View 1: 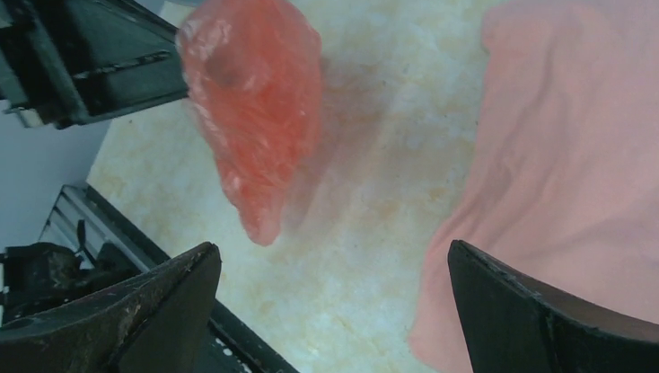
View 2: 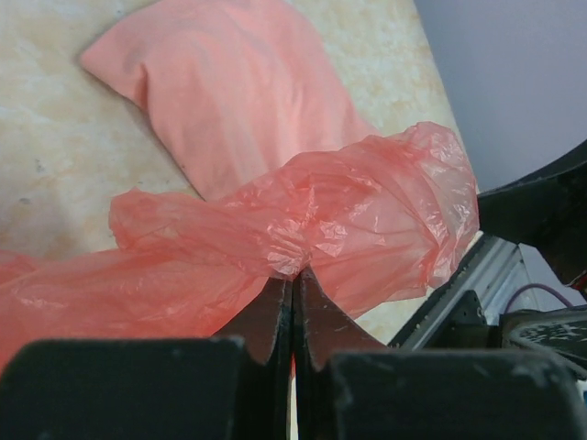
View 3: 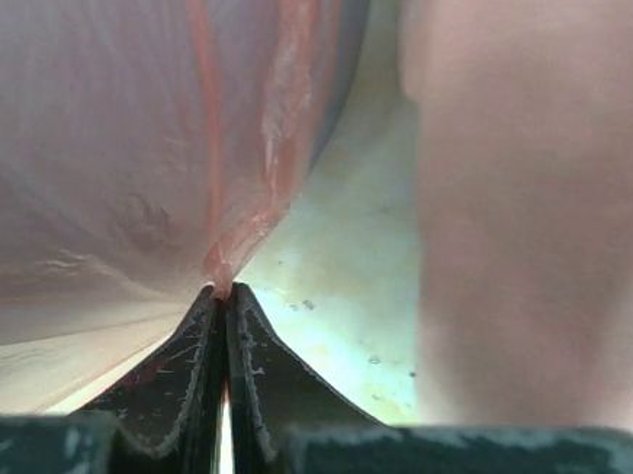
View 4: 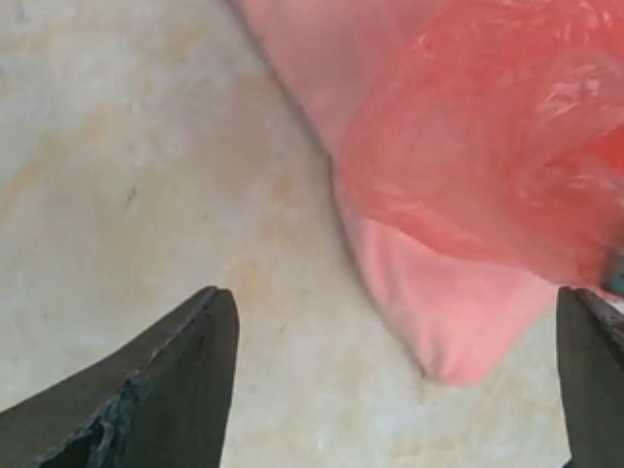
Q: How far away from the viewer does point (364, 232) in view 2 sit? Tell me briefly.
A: The depth of point (364, 232) in view 2 is 15.5 cm.
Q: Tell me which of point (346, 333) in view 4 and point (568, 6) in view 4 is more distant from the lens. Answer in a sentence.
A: Measured from the camera, the farther of point (346, 333) in view 4 and point (568, 6) in view 4 is point (346, 333) in view 4.
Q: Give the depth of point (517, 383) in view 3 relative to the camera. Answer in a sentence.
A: Point (517, 383) in view 3 has a depth from the camera of 14.2 cm.
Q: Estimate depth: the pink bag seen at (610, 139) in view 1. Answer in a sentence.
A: By my estimate, the pink bag seen at (610, 139) in view 1 is 26.0 cm from the camera.
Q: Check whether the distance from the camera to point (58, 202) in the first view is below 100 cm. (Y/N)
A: Y
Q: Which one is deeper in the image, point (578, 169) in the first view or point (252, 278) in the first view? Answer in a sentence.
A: As for point (252, 278) in the first view and point (578, 169) in the first view, the farther away is point (252, 278) in the first view.
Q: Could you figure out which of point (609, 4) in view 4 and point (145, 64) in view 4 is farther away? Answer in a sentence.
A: Between point (609, 4) in view 4 and point (145, 64) in view 4, the object deeper in the scene is point (145, 64) in view 4.
